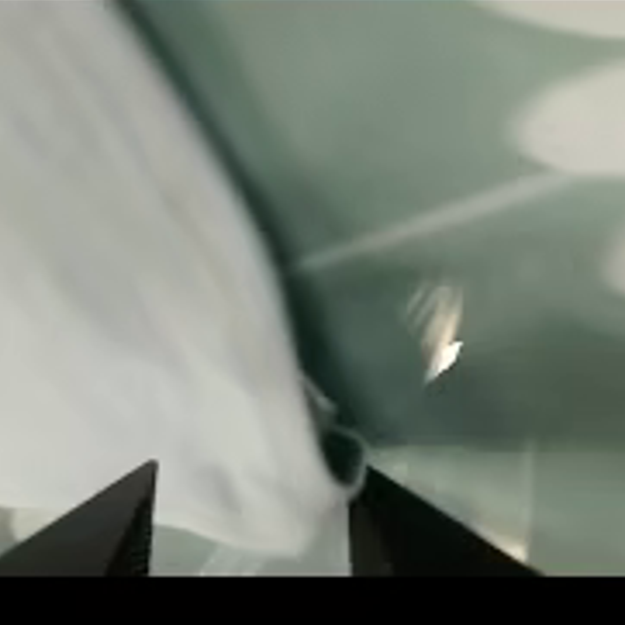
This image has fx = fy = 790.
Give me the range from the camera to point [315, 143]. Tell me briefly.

The camera is separated from point [315, 143] by 13.6 centimetres.

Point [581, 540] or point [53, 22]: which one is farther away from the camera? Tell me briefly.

Ranking point [581, 540] and point [53, 22] by depth, the farther comes out as point [581, 540].

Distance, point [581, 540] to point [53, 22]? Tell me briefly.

Measured point to point, point [581, 540] and point [53, 22] are 14.7 centimetres apart.

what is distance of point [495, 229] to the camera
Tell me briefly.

The distance between the lens and point [495, 229] is 12.9 centimetres.

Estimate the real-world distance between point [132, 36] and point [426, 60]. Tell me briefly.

The actual distance between point [132, 36] and point [426, 60] is close to 5.2 centimetres.

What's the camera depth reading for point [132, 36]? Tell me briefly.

Looking through the camera, point [132, 36] is about 13.7 centimetres away.

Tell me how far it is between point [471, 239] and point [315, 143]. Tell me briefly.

distance from point [471, 239] to point [315, 143] is roughly 3.1 centimetres

